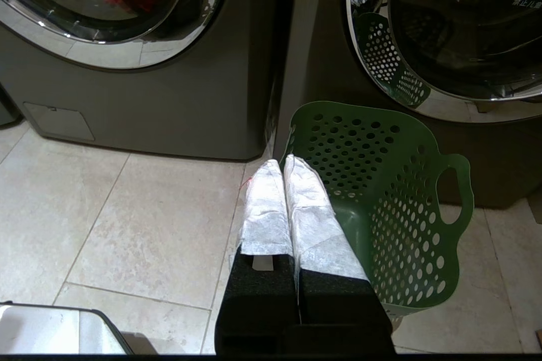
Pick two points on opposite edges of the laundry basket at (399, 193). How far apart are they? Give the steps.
True size ≈ 36.4 cm
Opposite edges: (342, 103), (456, 283)
Size in the image = √((456 - 342)² + (283 - 103)²) = 213 px
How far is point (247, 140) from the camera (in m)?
0.85
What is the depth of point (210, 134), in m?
0.84
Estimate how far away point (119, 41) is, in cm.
63.1
